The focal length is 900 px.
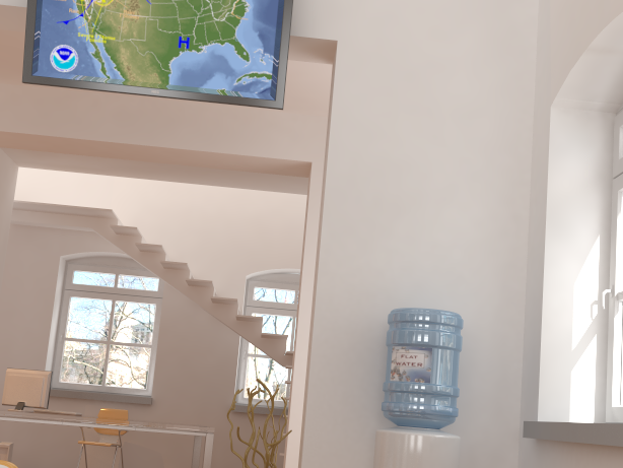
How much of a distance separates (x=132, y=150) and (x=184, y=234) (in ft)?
12.3

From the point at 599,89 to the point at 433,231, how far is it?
1.11 metres

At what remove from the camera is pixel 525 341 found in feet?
15.5

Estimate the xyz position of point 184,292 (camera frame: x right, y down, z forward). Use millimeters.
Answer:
(-1476, 684, 10429)

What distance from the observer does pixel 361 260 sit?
479 cm

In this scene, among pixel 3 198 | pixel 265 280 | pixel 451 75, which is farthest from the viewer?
pixel 265 280

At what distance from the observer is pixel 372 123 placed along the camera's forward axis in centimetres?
494

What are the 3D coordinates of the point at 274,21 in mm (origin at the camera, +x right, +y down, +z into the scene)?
(-197, -1129, 4839)

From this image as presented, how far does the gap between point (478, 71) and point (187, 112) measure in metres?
3.10

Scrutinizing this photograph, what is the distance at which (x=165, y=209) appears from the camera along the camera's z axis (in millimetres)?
11295

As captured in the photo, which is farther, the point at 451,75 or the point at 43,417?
the point at 43,417

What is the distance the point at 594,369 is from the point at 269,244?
7.13m

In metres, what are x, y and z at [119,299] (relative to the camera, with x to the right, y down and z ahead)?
(-2.43, 0.83, 11.37)

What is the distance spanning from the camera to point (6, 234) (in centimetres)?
981

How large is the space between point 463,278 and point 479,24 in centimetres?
145

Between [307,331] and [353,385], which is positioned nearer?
[353,385]

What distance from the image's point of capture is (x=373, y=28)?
5.05m

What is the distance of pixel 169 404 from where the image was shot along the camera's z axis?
10830mm

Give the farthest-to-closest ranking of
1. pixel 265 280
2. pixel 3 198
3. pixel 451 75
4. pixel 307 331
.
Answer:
pixel 265 280, pixel 3 198, pixel 307 331, pixel 451 75

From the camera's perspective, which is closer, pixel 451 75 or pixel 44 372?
pixel 451 75

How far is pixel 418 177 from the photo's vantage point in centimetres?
490

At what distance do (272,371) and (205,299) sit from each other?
2973mm

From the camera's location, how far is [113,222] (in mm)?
10545
